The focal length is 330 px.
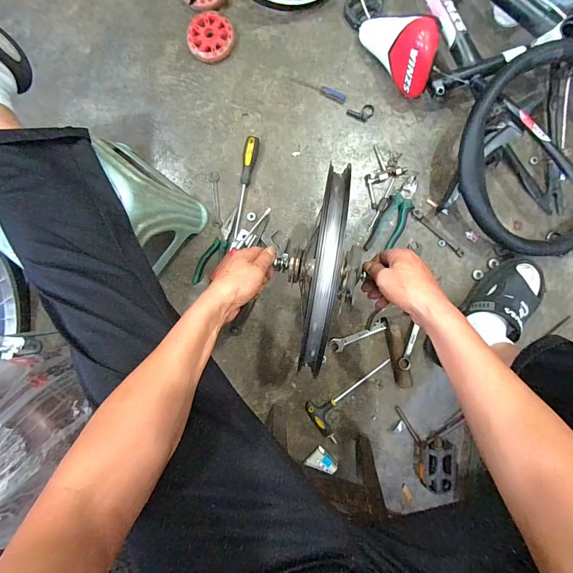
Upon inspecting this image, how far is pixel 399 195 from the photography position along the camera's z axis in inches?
26.71

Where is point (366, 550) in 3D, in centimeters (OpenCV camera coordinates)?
(8.4, 27.4, 35.9)

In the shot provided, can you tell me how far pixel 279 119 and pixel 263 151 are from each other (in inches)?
3.09

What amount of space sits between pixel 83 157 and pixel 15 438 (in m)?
0.391

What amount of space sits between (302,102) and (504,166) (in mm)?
450

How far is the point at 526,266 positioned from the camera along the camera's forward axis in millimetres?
652

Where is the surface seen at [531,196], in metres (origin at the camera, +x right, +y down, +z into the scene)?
(0.508, -0.188, 0.666)

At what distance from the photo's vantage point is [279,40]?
677 millimetres

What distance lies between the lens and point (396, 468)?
2.423 ft

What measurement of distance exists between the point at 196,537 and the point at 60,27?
1.001 m

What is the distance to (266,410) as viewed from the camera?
0.734m

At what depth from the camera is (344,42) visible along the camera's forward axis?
671 mm

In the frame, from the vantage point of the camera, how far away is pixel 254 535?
0.380 metres

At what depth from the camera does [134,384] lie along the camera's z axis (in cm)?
34.7

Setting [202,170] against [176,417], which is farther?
[202,170]

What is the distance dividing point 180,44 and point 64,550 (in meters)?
0.846

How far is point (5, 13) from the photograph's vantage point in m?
0.693

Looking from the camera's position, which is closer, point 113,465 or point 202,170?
point 113,465

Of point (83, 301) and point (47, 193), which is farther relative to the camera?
point (47, 193)

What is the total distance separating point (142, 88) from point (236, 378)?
0.675m

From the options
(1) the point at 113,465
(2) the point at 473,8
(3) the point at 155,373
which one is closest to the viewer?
(1) the point at 113,465

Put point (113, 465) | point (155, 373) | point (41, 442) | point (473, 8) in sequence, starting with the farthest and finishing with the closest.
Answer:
point (473, 8) > point (41, 442) > point (155, 373) > point (113, 465)

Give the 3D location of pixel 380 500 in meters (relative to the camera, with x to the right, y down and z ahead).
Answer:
(0.150, 0.340, 0.544)
